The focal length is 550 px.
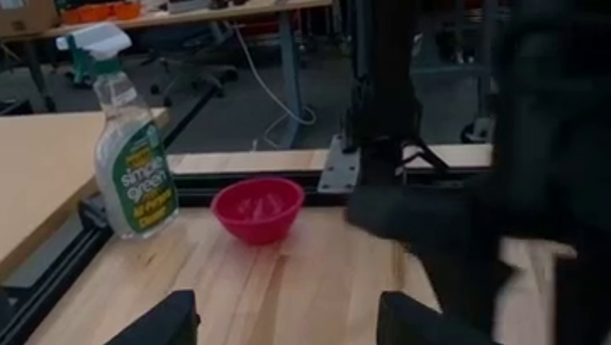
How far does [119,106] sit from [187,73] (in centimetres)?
364.8

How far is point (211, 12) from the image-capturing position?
2835 millimetres

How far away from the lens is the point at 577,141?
23.4 cm

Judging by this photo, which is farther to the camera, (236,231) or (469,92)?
(469,92)

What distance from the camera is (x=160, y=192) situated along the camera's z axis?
736 mm

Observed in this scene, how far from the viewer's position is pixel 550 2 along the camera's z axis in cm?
23.6

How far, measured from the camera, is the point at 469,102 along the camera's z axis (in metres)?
3.46

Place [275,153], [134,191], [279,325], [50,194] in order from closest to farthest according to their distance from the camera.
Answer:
[279,325] < [134,191] < [50,194] < [275,153]

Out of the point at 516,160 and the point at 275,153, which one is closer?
the point at 516,160

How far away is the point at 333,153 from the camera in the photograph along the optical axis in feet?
2.79

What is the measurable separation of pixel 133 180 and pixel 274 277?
230mm

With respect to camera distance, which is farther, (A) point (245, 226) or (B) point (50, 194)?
(B) point (50, 194)

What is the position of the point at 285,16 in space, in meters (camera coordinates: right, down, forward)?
(-0.113, -0.822, 3.007)

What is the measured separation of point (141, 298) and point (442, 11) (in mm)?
3664

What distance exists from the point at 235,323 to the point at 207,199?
0.27 meters

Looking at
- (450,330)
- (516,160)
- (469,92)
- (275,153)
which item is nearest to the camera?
(450,330)

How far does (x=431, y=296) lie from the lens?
1.871ft

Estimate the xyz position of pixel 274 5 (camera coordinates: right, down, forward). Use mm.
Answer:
(-163, -809, 2775)

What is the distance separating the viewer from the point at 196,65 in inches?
165.66

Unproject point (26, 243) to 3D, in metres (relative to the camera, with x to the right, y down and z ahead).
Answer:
(-0.370, 0.093, 0.688)

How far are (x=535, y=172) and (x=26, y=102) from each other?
147.27 inches

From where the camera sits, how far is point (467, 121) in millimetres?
3217

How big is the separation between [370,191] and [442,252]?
0.04 meters
